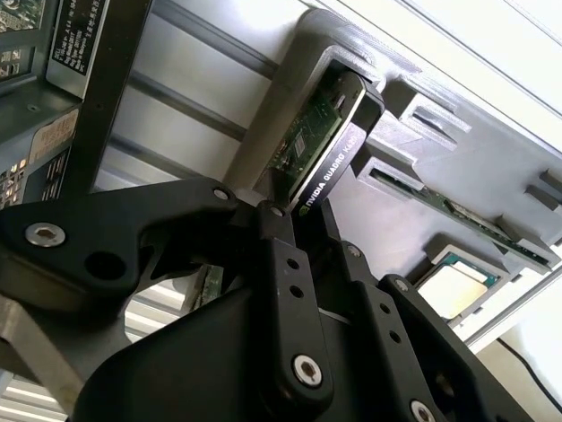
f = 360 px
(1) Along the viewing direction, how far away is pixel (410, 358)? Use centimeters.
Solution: 7.8 cm
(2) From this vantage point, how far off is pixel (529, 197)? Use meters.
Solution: 0.221 m
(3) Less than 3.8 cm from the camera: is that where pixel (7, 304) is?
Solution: no
